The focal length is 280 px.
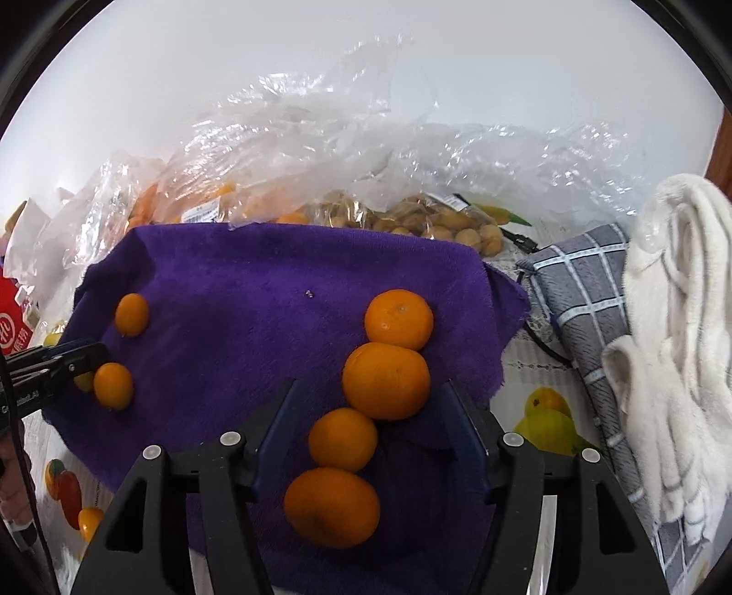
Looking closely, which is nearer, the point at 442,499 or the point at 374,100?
the point at 442,499

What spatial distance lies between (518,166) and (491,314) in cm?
9.6

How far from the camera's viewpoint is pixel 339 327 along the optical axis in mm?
179

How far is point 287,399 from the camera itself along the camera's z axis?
0.094m

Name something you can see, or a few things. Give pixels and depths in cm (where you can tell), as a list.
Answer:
- grey checked cloth (590, 311): 14.7 cm
- purple towel (256, 293): 19.7 cm
- white towel (676, 320)

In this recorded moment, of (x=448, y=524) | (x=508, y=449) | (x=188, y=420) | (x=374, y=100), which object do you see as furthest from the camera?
(x=374, y=100)

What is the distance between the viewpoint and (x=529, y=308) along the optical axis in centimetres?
18.0

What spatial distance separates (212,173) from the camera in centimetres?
21.0

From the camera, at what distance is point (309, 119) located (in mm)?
195

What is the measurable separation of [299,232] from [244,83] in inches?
7.19

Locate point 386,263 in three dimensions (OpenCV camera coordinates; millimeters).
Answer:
(10, -33, 189)

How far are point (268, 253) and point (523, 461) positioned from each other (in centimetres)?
20.5

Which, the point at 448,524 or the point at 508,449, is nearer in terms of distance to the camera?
the point at 508,449

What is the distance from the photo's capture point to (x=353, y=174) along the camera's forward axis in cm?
19.0

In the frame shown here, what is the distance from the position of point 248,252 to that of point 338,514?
0.191 meters

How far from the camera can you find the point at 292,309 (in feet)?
0.617

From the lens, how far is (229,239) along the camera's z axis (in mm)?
202

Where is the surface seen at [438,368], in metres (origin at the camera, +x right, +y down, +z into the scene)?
(0.037, 0.031, 0.150)
